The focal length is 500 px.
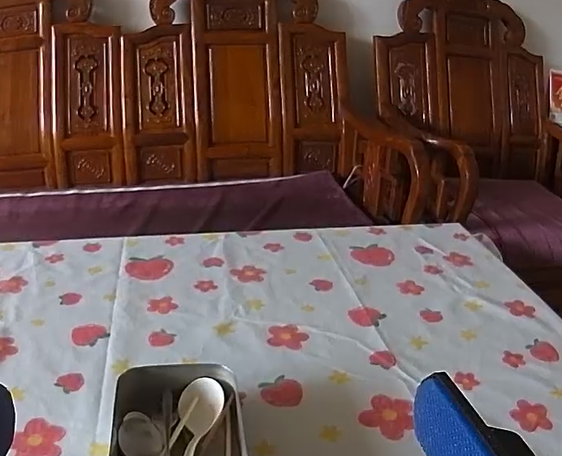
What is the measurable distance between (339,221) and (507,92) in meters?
0.91

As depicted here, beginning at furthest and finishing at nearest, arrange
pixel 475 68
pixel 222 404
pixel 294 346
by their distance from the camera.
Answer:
1. pixel 475 68
2. pixel 294 346
3. pixel 222 404

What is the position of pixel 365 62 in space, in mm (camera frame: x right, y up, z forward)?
(291, 550, 1599)

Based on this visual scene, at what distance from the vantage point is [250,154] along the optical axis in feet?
5.00

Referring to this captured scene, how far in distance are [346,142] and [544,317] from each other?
948 mm

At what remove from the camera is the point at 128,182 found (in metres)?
1.47

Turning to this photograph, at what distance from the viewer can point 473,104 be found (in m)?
1.62

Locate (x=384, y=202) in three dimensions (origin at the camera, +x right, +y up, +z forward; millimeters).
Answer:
(263, 65, 1248)

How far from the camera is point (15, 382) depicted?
0.51 m

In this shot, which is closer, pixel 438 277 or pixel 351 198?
pixel 438 277

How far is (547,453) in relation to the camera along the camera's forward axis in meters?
0.46

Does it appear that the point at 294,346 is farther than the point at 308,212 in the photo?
No

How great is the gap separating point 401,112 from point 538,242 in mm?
654

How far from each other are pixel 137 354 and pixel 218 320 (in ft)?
0.41

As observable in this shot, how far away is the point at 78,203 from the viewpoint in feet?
4.29

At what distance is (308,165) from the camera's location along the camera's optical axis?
1567 mm

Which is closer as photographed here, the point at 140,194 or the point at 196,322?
the point at 196,322

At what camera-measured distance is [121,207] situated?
1294 mm

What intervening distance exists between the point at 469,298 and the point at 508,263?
0.45 meters

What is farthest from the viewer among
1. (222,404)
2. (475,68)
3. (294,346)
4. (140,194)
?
(475,68)

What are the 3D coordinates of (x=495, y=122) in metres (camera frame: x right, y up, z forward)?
(0.774, 0.373, 1.644)

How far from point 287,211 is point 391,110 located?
560mm

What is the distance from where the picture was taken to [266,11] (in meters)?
1.45
